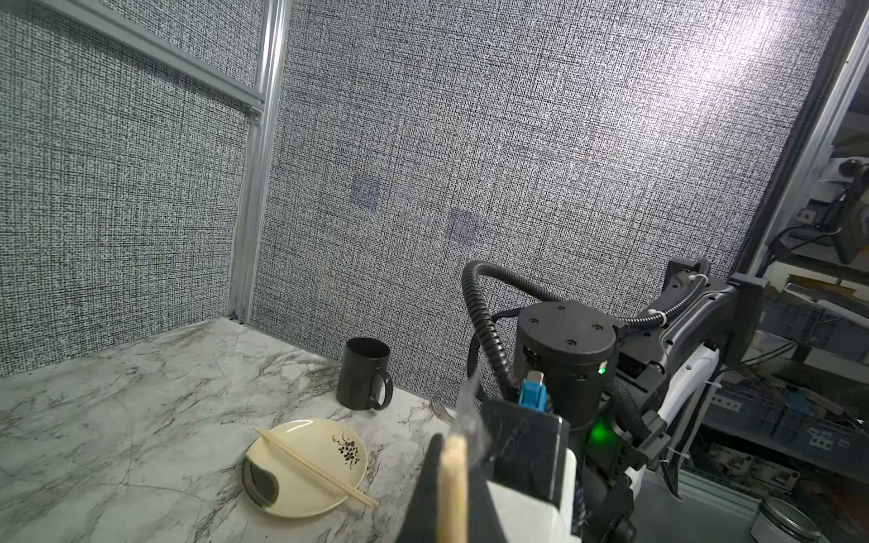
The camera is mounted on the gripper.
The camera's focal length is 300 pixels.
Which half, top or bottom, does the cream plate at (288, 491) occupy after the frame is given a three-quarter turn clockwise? bottom
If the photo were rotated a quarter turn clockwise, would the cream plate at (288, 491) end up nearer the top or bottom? top
